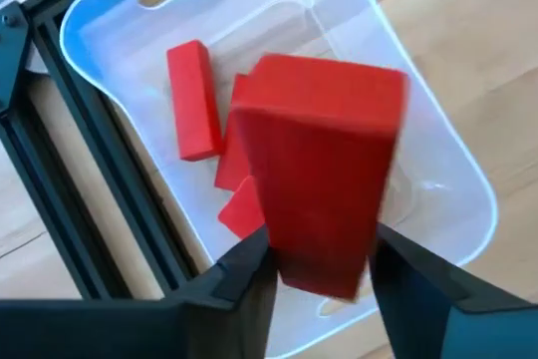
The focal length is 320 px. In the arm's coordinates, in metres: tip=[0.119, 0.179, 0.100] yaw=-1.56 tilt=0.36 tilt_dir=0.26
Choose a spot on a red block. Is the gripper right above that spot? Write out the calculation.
Red block: at (321, 179)
Spot straight below the gripper: (327, 238)
Error right in the picture ≈ -0.001 m
Error up in the picture ≈ 0.020 m
Picture right, in the arm's axes = (cos(yaw), sin(yaw)) = (cos(-1.56), sin(-1.56)) = (0.011, -1.000)
Picture up, in the arm's axes = (-sin(yaw), cos(yaw)) = (1.000, 0.011)
Move = error right · picture right + error up · picture up = -0.001 · (0.011, -1.000) + 0.020 · (1.000, 0.011) = (0.020, 0.001) m
New position = tip + move = (0.119, 0.179) + (0.020, 0.001) = (0.139, 0.180) m
Length of the move = √(0.020² + 0.001²) = 0.02002 m
Lined up (within 0.02 m)? 0.02002 ≥ 0.02, so no
